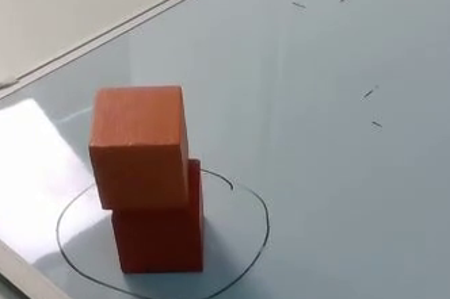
Q: If the orange cube near x=138, y=144 were nudged away from the picture's centre line, which way would it travel, left or right?
A: left
Q: Say someone nudges the orange cube near x=138, y=144 straight toward the middle of the picture. Would it slide left or right?
A: right
